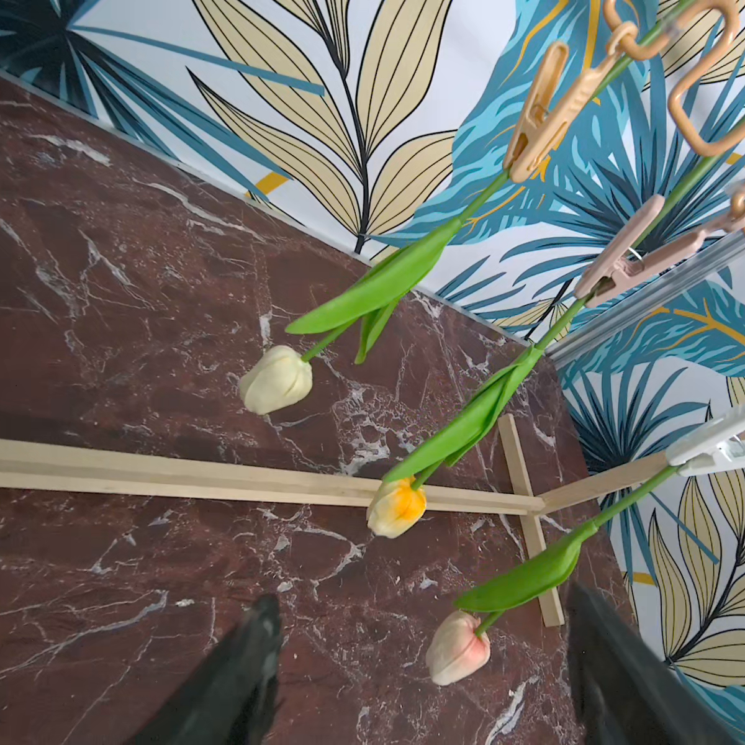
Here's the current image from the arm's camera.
<question>Determine how far the end effector tips are from the cream tulip at pixel <277, 388>. Report lengths in centimeters. Round it.</question>
<answer>19</answer>
